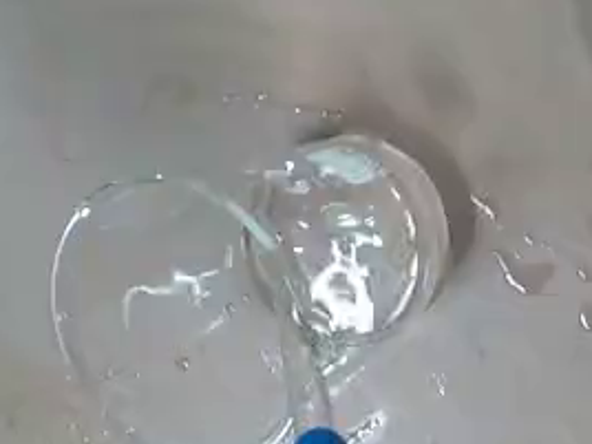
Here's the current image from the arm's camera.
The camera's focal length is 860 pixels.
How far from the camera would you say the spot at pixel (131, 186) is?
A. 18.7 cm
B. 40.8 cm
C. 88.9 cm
B
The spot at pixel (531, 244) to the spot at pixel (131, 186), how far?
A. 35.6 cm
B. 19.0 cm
B
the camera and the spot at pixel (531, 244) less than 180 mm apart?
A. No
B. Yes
A
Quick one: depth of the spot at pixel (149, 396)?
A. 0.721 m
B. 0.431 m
B
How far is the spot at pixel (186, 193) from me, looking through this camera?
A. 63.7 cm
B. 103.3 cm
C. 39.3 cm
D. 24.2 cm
C
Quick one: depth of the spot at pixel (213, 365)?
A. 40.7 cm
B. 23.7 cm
A
